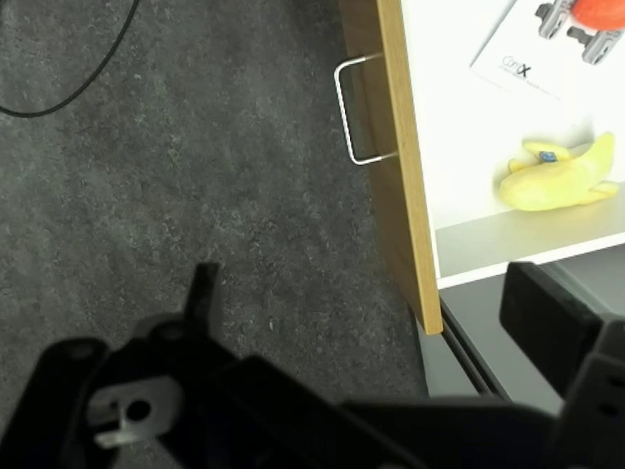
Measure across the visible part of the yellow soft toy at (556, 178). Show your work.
Physical span: about 7.2 cm
Edge pixels: (553, 143), (560, 208)
Span in pixels = sqrt((560 - 553)^2 + (208 - 143)^2) = 65 px
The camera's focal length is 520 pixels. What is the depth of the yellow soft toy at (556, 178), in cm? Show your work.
Depth = focal length * physical span / span in pixels = 520 * 7.2 / 65 = 57.6 cm
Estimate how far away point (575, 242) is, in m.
0.548
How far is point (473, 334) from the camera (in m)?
1.024
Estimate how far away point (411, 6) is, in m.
0.510
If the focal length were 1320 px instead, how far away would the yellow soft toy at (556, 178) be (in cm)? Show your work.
Depth = focal length * physical span / span in pixels = 1320 * 7.2 / 65 = 146.2 cm
